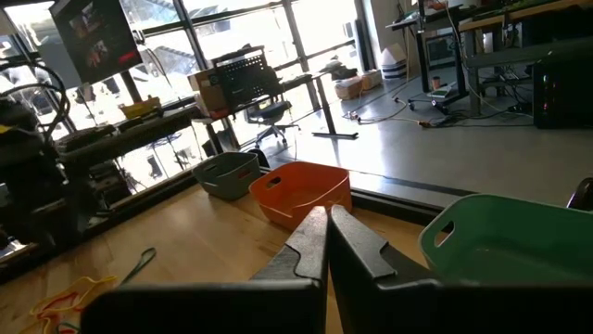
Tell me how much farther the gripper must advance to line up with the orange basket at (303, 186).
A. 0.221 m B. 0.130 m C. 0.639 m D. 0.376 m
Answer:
D. 0.376 m
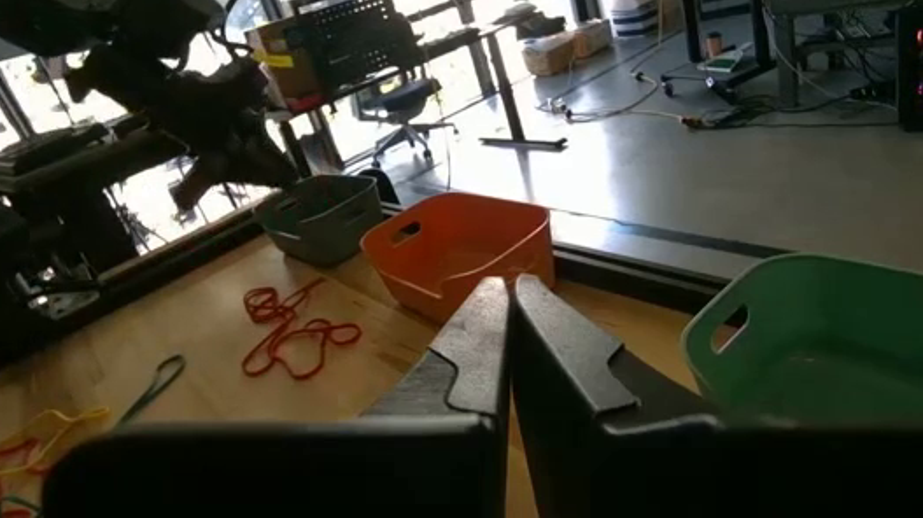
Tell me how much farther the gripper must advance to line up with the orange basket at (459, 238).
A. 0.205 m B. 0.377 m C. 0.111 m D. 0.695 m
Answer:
B. 0.377 m
